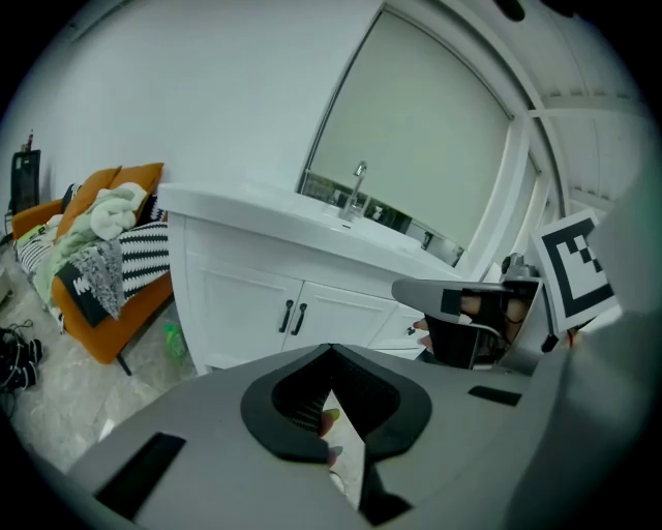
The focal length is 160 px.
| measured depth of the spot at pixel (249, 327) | 41.2 cm |
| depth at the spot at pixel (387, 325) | 48.5 cm |
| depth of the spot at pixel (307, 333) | 44.9 cm |
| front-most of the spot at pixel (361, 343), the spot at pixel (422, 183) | the spot at pixel (361, 343) |
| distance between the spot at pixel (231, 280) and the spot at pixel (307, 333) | 26.6 cm |
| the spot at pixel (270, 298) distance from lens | 37.7 cm |
